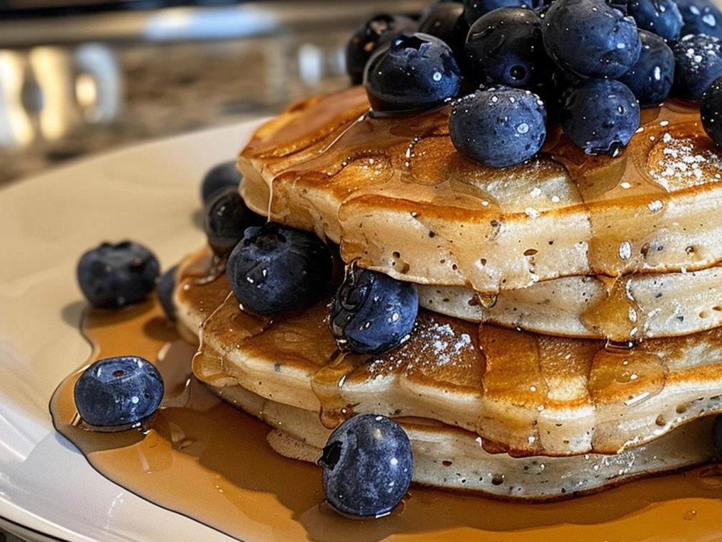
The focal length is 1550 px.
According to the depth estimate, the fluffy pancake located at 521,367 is 24cm from the camera.
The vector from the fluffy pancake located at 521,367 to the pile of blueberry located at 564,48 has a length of 5cm.
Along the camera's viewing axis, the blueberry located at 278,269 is 25cm out.
